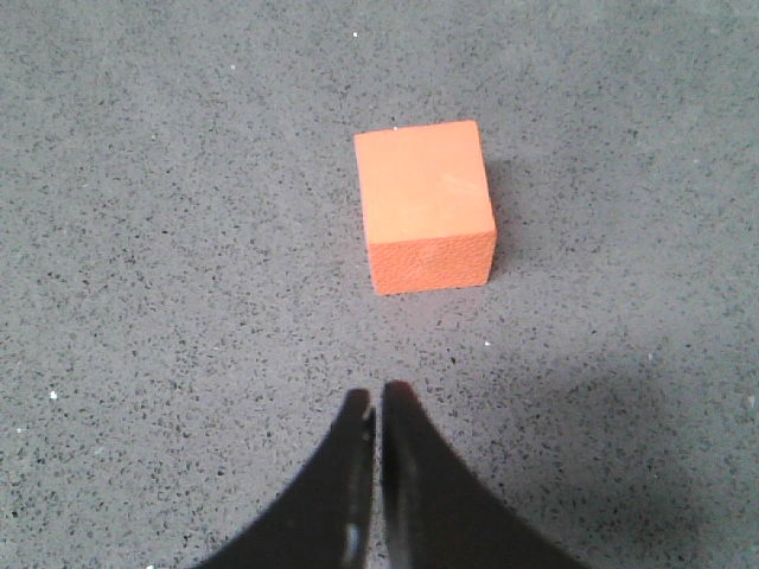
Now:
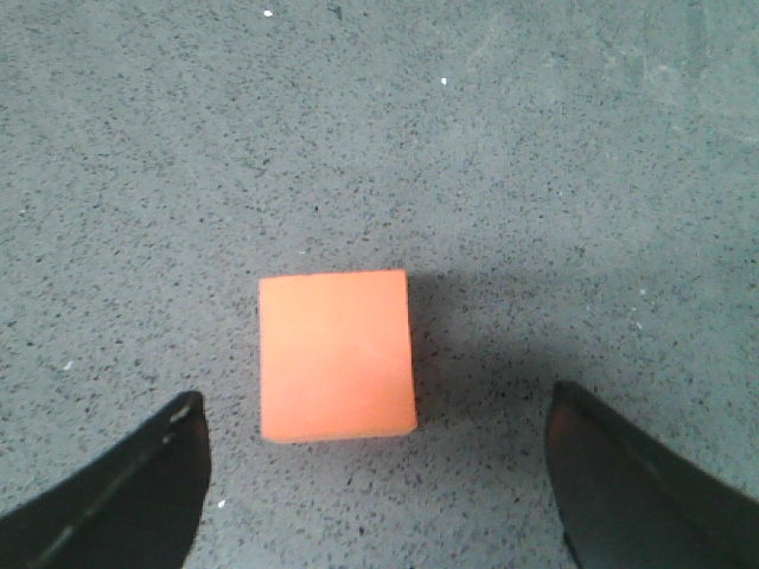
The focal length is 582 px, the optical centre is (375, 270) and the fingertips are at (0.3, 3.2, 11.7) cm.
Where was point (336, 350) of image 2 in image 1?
[422, 180]
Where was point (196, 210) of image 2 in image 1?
[292, 127]
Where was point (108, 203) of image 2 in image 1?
[220, 127]
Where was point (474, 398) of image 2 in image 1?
[546, 254]
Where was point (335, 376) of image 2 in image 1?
[422, 198]
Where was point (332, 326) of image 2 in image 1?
[417, 164]
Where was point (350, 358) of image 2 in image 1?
[434, 186]
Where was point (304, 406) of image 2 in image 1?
[399, 220]
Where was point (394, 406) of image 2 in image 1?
[474, 217]
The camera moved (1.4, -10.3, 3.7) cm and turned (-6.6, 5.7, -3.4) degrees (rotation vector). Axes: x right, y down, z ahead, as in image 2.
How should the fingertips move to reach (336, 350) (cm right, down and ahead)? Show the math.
Match in image 1: (422, 180)
Lens distortion: small
Corrected for the turn = (422, 180) rotated by (6.6, -5.7, 3.4) degrees = (372, 112)
Parallax in y = 112 - 350 = -238 px
Pixels from centre = 112 - 270 = -158 px
Depth = (focal length * move down - pixels from centre * move ahead) / parallax = (582 * (-10.3) - (-158) * 3.7) / (-238) = (-5994.6 - (-584.6)) / (-238) = -5410 / (-238) = 22.7 cm
Right of the camera = (x - centre x) * depth / focal length = (336 - 375) * 22.7 / 582 = -1.5 cm
Down from the camera = (y - centre y) * depth / focal length = (350 - 270) * 22.7 / 582 = 3.1 cm
From the fingertips = (right, down, depth) - fingertips = (-1.5, 3.1, 22.7) - (0.3, 3.2, 11.7) = (-1.8, -0.1, 11.0) cm
Would the fingertips close on that exact spot? no
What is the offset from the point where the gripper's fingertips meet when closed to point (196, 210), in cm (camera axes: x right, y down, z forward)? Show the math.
Match in image 1: (292, 127)
Lens distortion: small
Corrected for the turn = (292, 127) rotated by (6.6, -5.7, 3.4) degrees = (239, 43)
Parallax in y = 43 - 210 = -167 px
Pixels from centre = 43 - 270 = -227 px
Depth = (focal length * move down - pixels from centre * move ahead) / parallax = (582 * (-10.3) - (-227) * 3.7) / (-167) = (-5994.6 - (-839.9)) / (-167) = -5154.7 / (-167) = 30.9 cm
Right of the camera = (x - centre x) * depth / focal length = (196 - 375) * 30.9 / 582 = -9.5 cm
Down from the camera = (y - centre y) * depth / focal length = (210 - 270) * 30.9 / 582 = -3.2 cm
From the fingertips = (right, down, depth) - fingertips = (-9.5, -3.2, 30.9) - (0.3, 3.2, 11.7) = (-9.8, -6.4, 19.2) cm
Would the fingertips close on that exact spot? no
